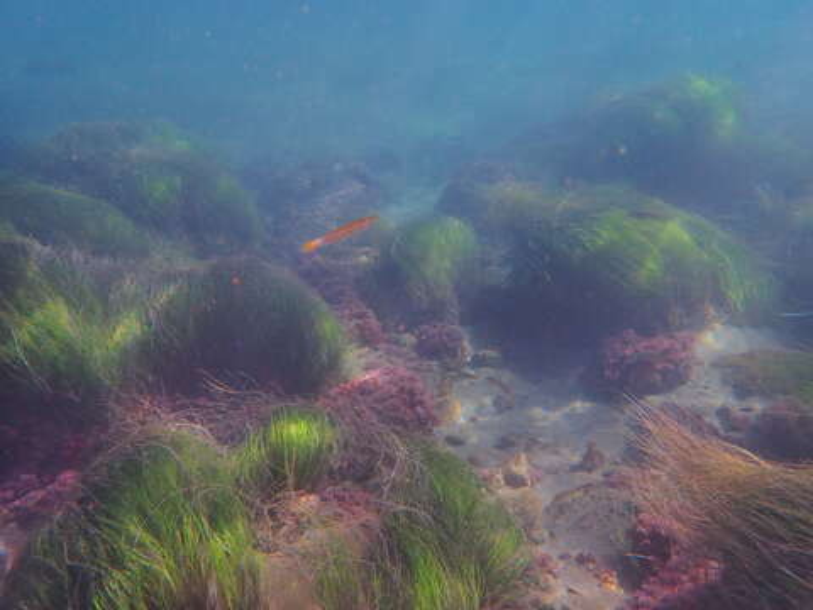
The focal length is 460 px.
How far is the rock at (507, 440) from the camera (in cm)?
536.3
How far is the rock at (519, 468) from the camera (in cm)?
471.9
